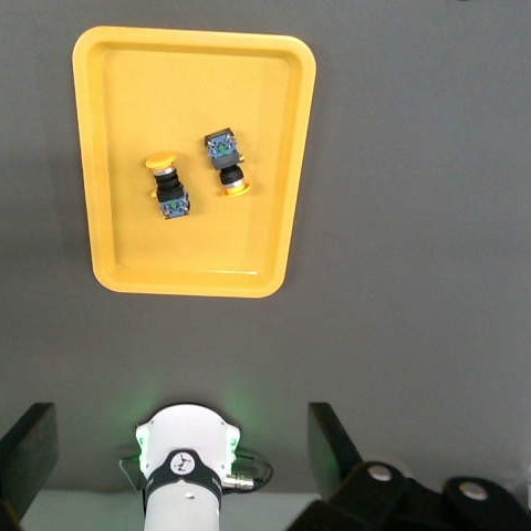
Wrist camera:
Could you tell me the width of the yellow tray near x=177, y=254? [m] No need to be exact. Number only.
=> 0.27
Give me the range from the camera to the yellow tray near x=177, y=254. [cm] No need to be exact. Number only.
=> 61
